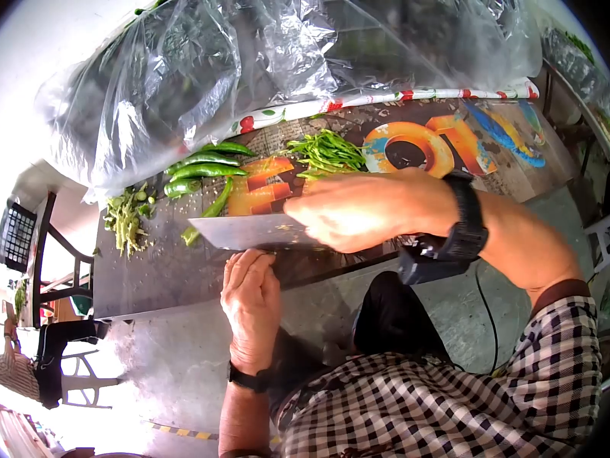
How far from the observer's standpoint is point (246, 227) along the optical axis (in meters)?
0.252

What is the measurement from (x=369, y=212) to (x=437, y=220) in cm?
4.9

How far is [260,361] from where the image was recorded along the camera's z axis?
245 mm

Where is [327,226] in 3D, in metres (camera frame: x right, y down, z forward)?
(0.018, -0.002, 0.187)

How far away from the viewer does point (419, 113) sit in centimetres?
35.7

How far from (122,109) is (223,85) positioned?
15.4 cm

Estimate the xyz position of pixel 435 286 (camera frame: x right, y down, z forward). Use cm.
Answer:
(56.7, 24.3, 88.3)

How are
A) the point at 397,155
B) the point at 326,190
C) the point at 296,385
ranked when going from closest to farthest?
the point at 326,190 → the point at 397,155 → the point at 296,385

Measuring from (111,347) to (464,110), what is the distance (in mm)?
2086

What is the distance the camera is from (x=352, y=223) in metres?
0.170

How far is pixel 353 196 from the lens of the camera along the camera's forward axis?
169 millimetres

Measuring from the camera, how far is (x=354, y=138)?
0.354m

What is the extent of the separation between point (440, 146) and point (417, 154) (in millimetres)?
53

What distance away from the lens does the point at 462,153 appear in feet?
1.023

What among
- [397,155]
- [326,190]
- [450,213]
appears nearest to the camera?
[450,213]

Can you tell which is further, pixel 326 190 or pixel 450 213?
pixel 326 190

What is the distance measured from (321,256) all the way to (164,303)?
0.258 m

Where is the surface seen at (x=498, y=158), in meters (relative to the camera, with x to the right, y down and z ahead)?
(0.347, -0.127, 0.296)

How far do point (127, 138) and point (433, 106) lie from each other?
1.755 ft

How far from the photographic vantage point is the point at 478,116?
33.5cm

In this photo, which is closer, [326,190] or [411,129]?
[326,190]

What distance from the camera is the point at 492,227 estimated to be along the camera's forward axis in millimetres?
130
